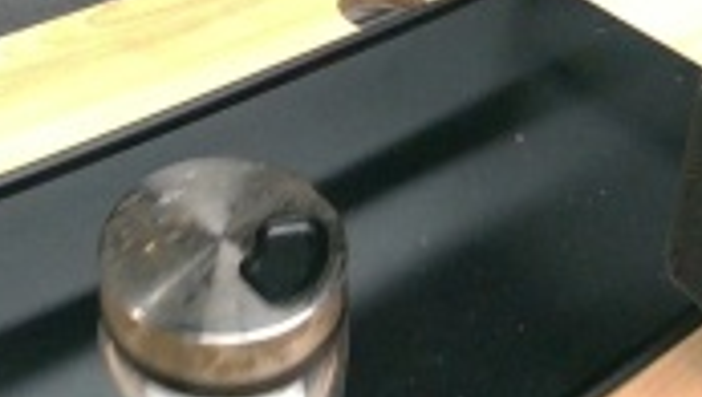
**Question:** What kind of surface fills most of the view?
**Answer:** A shiny black surface

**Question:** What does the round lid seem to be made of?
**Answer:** Brushed metal

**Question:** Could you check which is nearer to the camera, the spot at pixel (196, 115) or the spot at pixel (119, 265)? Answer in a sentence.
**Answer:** Between the spot at pixel (196, 115) and the spot at pixel (119, 265), the lens is nearest to the spot at pixel (119, 265).

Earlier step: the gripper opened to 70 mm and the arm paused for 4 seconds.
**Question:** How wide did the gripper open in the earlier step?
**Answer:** 70 mm

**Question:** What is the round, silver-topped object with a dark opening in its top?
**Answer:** A shaker or similar container

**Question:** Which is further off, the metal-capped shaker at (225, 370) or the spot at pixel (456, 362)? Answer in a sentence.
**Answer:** Between the metal-capped shaker at (225, 370) and the spot at pixel (456, 362), the more distant from the lens is the spot at pixel (456, 362).

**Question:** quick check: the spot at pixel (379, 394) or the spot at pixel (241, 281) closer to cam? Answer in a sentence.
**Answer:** In this photo, of the spot at pixel (379, 394) and the spot at pixel (241, 281), the one closer to the camera is the spot at pixel (241, 281).

